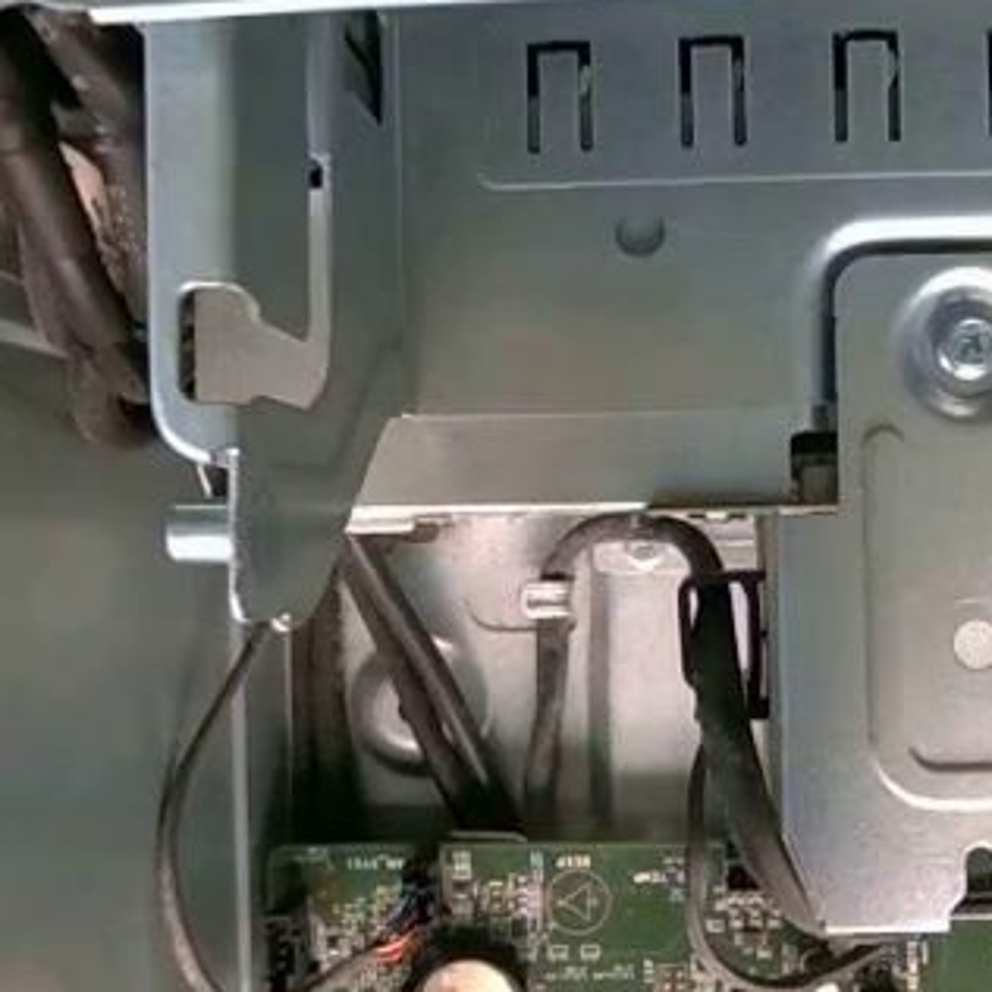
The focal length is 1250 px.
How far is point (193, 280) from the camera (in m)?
0.10
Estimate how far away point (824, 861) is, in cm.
15.3
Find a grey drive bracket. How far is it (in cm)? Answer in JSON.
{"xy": [971, 620], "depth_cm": 15.2}
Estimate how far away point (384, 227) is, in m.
0.14
